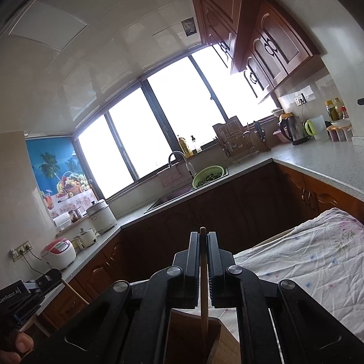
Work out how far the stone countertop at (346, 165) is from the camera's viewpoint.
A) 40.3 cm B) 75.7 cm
A

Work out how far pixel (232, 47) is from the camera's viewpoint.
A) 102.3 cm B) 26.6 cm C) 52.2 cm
A

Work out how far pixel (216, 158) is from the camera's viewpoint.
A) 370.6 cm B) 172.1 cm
B

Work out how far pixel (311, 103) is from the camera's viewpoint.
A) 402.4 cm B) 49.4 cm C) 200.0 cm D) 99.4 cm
D

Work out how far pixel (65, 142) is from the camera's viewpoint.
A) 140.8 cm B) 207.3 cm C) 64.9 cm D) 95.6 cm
B

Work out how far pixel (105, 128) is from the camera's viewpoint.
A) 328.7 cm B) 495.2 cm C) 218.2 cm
C

